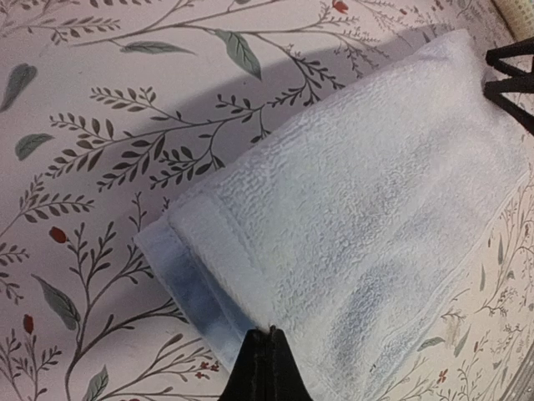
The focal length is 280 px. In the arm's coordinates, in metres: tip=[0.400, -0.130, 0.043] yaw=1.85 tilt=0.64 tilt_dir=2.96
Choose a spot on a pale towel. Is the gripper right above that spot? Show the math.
Pale towel: at (336, 236)
Where the gripper would land: (245, 318)
Gap right in the picture ~ 0.049 m
Gap up in the picture ~ 0.037 m
Picture right, in the arm's axes = (cos(yaw), sin(yaw)) = (cos(1.85), sin(1.85)) = (-0.276, 0.961)
Picture up, in the arm's axes = (-sin(yaw), cos(yaw)) = (-0.961, -0.276)
Move = gap right * picture right + gap up * picture up = 0.049 * (-0.276, 0.961) + 0.037 * (-0.961, -0.276) = (-0.049, 0.037) m
New position = tip + move = (0.400, -0.130) + (-0.049, 0.037) = (0.351, -0.093) m
Length of the move = sqrt((-0.049)**2 + 0.037**2) = 0.061 m
Lined up (within 0.02 m)? 0.061 >= 0.02, so no
